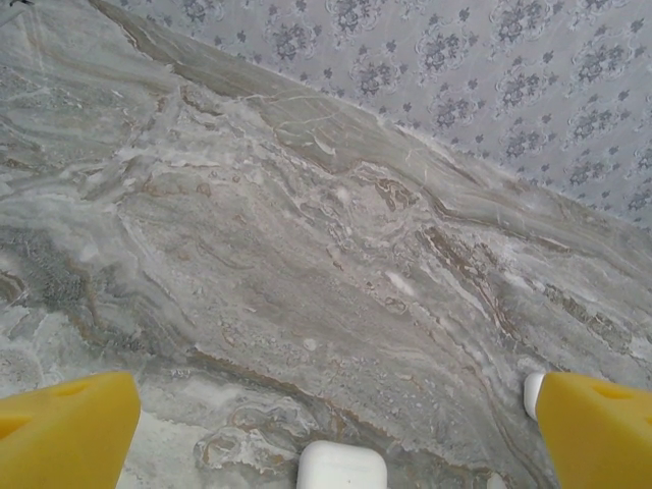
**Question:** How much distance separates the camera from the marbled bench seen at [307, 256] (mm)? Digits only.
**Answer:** 361

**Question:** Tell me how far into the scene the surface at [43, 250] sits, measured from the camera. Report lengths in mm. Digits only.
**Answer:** 280

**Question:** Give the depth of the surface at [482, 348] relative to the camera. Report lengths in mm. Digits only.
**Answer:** 373

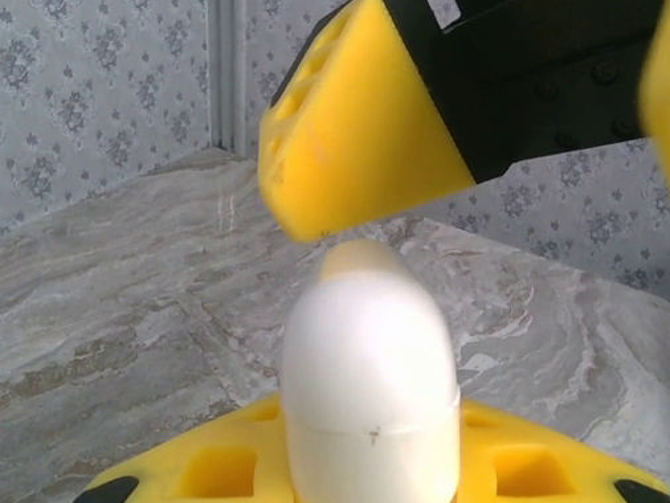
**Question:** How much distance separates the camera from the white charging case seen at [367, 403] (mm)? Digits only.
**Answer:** 54

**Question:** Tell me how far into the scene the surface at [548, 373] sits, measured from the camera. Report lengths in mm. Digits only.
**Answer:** 464

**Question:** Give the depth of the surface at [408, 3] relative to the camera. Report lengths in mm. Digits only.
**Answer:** 128

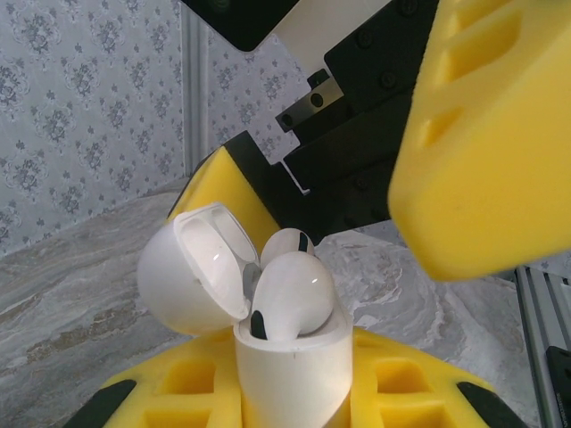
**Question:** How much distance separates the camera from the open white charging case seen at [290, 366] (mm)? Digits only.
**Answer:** 53

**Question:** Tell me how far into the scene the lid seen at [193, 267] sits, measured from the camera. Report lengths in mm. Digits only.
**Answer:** 53

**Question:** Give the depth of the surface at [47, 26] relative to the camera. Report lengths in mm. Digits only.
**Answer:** 498

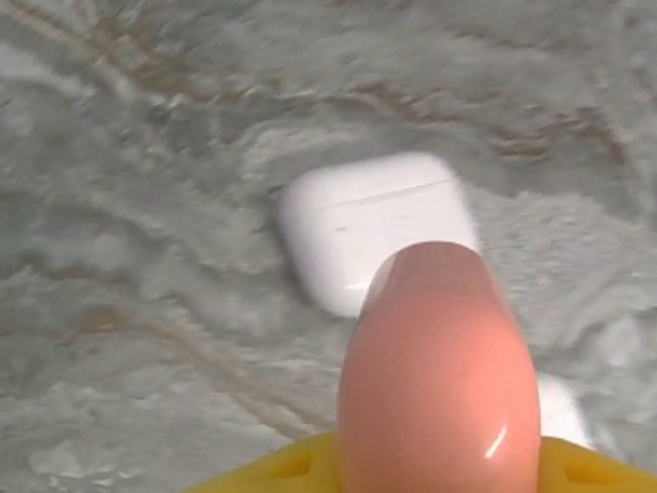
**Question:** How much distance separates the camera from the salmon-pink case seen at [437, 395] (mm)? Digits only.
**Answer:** 69

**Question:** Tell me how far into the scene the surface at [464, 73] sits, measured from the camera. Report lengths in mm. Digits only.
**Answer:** 267

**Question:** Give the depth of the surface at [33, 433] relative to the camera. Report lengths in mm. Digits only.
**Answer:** 174

